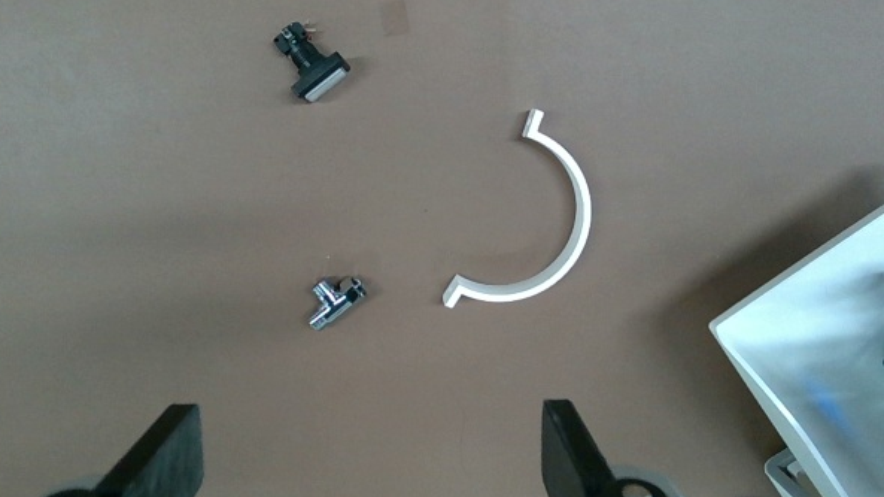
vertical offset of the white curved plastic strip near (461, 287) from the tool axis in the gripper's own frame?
5.2 cm down
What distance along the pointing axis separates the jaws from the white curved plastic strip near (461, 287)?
35.7 cm
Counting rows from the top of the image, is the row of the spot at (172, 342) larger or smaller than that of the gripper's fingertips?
smaller
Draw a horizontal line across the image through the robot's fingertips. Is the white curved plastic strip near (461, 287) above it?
yes
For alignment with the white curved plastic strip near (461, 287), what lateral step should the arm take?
5.5 cm right
